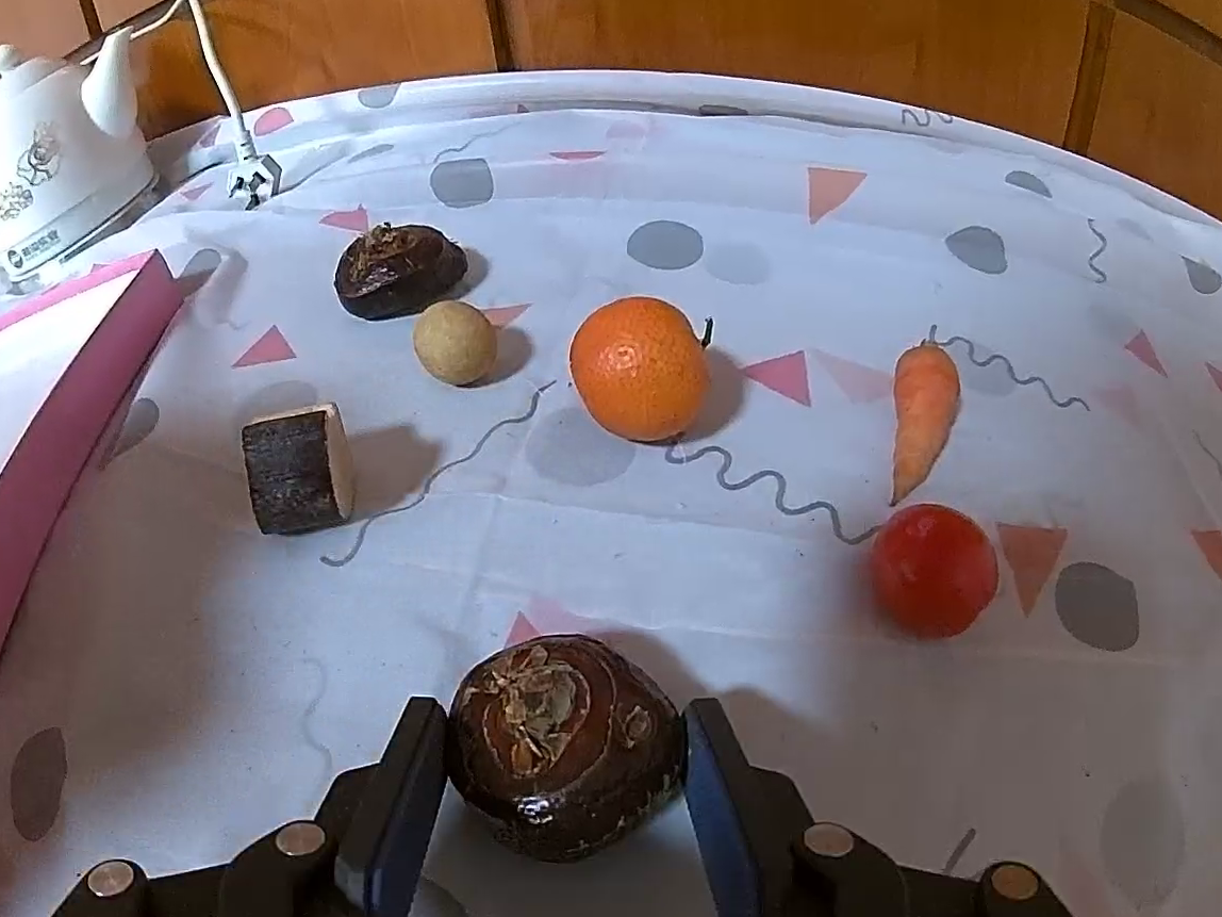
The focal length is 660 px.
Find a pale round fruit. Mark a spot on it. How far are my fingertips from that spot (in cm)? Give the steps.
Where the fingertips would meet: at (565, 721), depth ~ 12.9 cm
Pale round fruit: at (455, 341), depth ~ 18.6 cm
Ahead = object depth - fingertip depth = 18.6 - 12.9 = 5.7 cm
Right of the fingertips ~ -3.2 cm
Down from the fingertips ~ -9.5 cm
Total distance = sqrt(ahead**2 + right**2 + down**2) = sqrt(5.7**2 + (-3.2)**2 + (-9.5)**2) = 11.5 cm
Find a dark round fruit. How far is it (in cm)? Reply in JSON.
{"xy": [566, 744], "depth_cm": 10.5}
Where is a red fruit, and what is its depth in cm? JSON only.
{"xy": [934, 557], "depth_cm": 12.4}
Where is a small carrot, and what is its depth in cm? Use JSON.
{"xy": [927, 379], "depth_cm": 16.6}
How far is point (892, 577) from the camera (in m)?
0.131
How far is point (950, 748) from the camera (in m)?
0.117
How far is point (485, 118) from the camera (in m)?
0.334
